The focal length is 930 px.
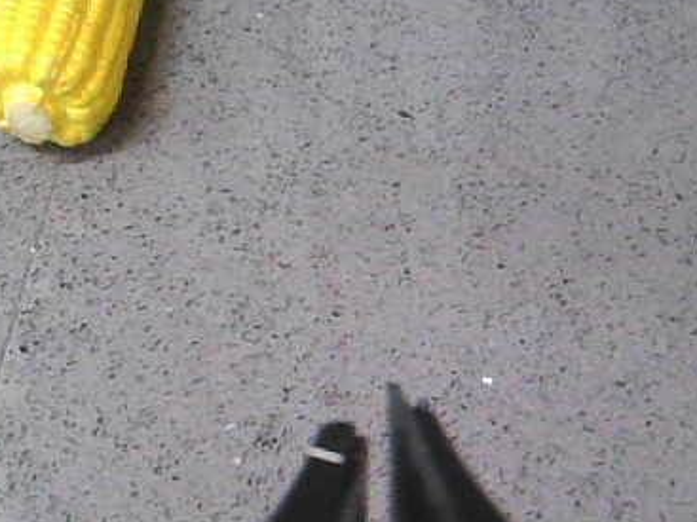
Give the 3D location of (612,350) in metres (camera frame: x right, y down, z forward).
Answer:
(0.079, 0.027, 0.279)

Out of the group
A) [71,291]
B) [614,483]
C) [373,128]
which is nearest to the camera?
[614,483]

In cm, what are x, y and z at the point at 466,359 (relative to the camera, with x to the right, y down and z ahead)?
(3.5, 3.0, 28.1)

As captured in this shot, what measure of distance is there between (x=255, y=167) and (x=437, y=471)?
0.242m

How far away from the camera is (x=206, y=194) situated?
1.061 ft

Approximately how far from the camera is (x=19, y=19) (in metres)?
0.309

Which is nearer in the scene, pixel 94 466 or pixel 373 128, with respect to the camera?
pixel 94 466

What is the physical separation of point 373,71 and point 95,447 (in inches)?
6.72

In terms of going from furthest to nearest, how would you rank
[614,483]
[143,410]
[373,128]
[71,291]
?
[373,128]
[71,291]
[143,410]
[614,483]

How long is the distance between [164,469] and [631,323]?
0.144 metres

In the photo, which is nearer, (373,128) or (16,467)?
(16,467)

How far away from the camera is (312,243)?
308 mm

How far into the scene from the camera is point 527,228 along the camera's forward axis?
1.006 ft

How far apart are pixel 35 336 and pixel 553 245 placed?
167 mm

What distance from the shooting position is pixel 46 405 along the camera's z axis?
0.280m

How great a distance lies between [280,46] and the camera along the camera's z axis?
1.196 feet

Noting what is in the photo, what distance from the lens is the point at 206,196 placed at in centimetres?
32.3

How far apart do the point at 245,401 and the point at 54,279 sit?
0.080 meters

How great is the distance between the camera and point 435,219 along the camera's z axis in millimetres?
312

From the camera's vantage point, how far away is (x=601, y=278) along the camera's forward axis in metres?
0.294

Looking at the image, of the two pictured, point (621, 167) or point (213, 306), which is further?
point (621, 167)

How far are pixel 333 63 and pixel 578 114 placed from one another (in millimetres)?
94

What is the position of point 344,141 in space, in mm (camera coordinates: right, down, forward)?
(-1, -43, 334)
